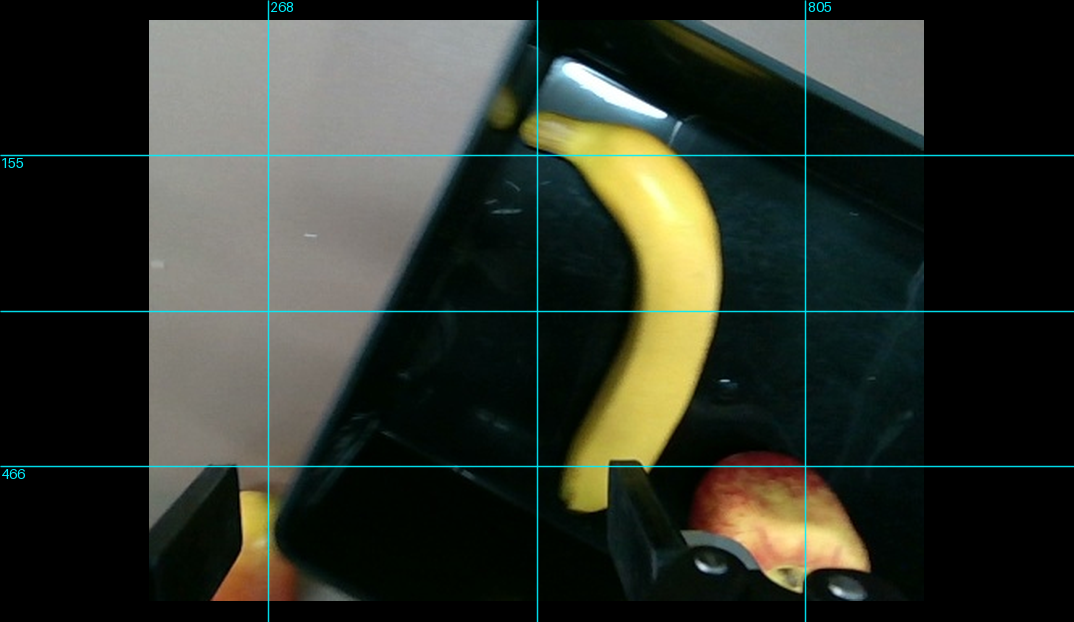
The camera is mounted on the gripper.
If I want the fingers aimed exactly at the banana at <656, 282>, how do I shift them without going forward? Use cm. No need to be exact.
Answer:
9 cm right, then 3 cm up
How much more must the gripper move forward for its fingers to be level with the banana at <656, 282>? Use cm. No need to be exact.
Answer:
11 cm
